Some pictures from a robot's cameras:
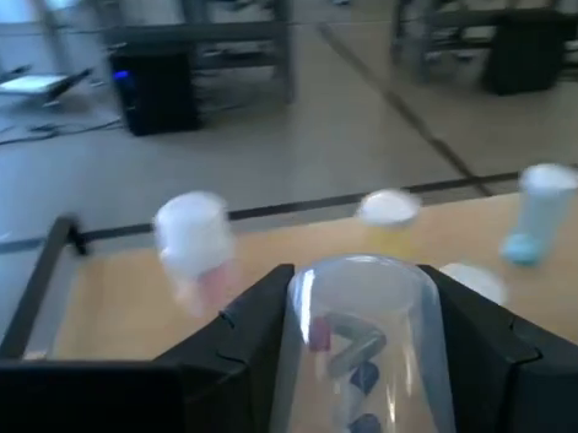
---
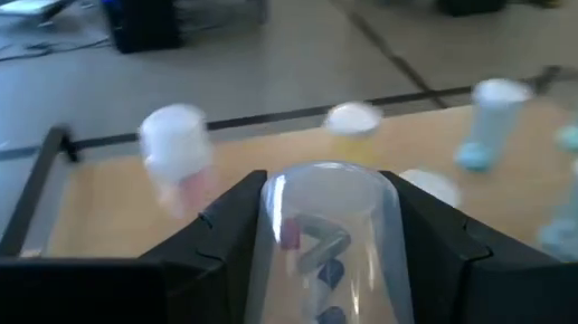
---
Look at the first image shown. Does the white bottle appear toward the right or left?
left
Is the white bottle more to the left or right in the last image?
left
